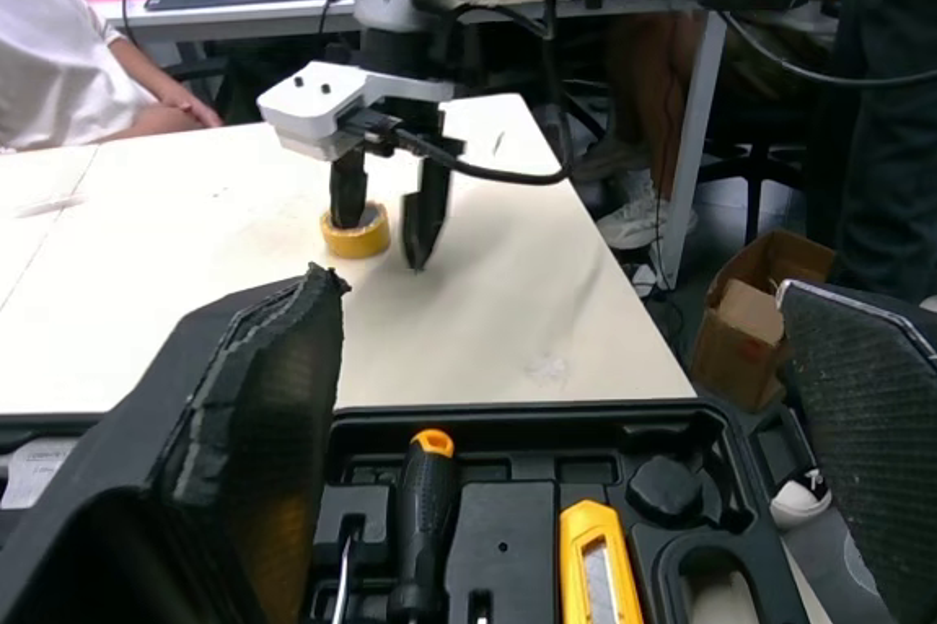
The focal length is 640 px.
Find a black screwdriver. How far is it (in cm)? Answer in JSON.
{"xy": [429, 486], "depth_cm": 27.2}
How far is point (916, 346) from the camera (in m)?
0.070
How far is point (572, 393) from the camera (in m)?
0.365
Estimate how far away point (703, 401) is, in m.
0.296
